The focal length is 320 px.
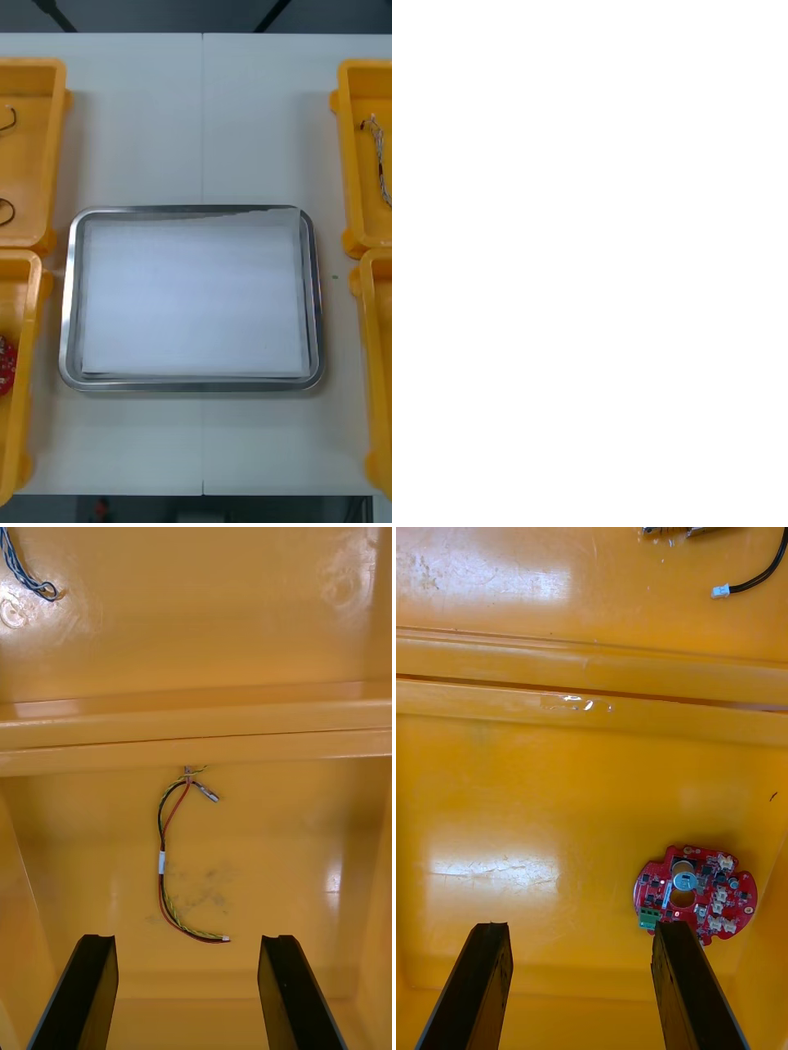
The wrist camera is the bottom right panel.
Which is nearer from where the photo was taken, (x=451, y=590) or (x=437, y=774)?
(x=451, y=590)

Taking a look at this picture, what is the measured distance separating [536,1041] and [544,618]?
1.087 feet

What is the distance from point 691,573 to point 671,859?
0.182 meters

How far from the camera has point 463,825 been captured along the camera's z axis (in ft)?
0.761

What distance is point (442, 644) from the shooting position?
0.413 feet

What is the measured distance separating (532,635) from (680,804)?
14.6 centimetres

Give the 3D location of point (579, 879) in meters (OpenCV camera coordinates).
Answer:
(-0.004, 0.077, 0.249)

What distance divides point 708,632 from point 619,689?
0.091 metres

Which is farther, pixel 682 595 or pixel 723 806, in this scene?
pixel 723 806

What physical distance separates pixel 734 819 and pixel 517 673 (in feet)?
0.596

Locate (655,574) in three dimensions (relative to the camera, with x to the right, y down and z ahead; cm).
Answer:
(3.9, -11.4, 17.6)

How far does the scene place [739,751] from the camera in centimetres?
21.1

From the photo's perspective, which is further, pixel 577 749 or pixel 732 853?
pixel 732 853

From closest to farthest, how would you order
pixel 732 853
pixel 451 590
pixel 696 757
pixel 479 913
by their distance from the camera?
1. pixel 451 590
2. pixel 696 757
3. pixel 732 853
4. pixel 479 913

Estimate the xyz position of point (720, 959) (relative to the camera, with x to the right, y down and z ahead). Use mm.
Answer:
(121, 158, 281)

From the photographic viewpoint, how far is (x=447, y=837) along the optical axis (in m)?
0.236

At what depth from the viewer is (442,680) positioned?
13.5 centimetres

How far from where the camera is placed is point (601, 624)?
0.185 metres

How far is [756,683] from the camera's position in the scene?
0.439 feet

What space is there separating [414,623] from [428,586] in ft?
0.070

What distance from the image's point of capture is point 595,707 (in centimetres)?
13.8

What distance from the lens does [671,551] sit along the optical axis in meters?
0.171

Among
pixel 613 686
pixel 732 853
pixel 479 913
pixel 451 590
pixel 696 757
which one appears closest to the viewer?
pixel 613 686
